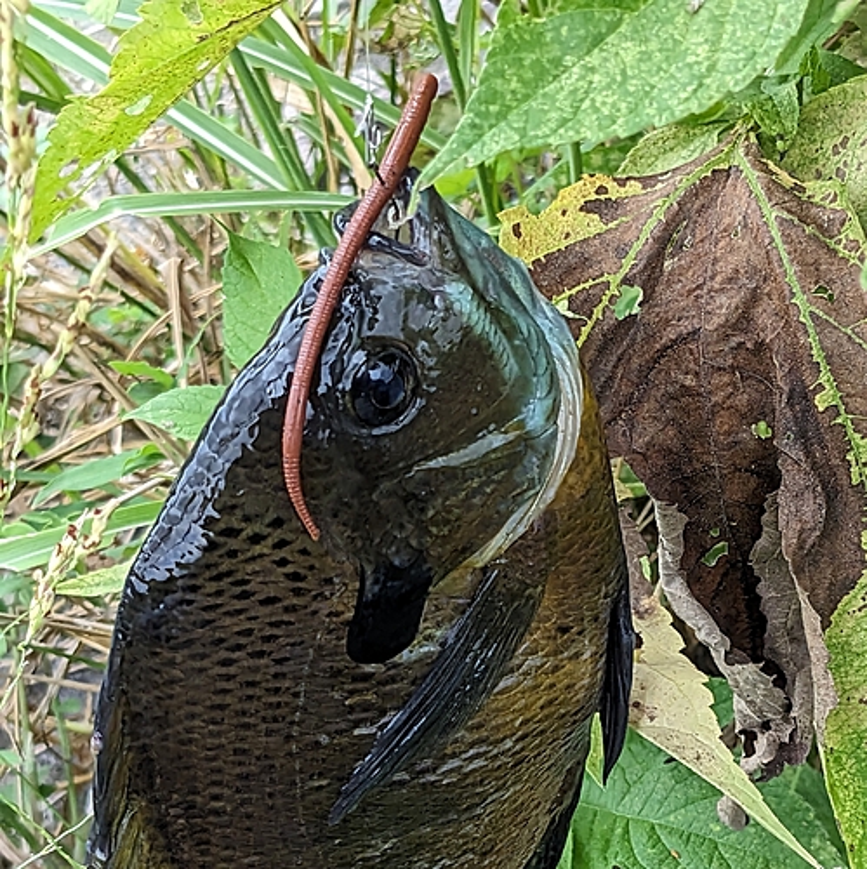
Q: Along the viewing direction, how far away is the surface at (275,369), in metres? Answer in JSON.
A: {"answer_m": 0.279}
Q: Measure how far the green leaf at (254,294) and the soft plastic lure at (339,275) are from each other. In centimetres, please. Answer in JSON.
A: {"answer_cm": 12.6}
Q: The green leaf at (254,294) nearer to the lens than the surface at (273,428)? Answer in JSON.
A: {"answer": false}
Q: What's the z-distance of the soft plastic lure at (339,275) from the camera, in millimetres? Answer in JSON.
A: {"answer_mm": 272}
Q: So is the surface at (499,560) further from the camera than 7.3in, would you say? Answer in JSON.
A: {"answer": true}
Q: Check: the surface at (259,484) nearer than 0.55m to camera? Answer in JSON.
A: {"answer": true}
